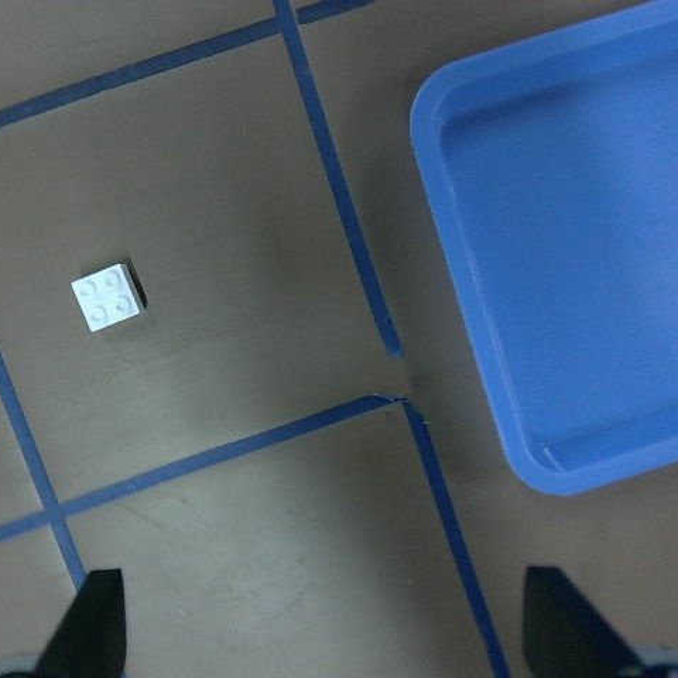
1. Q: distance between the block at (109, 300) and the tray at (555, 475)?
28.8cm.
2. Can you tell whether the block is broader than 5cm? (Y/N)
N.
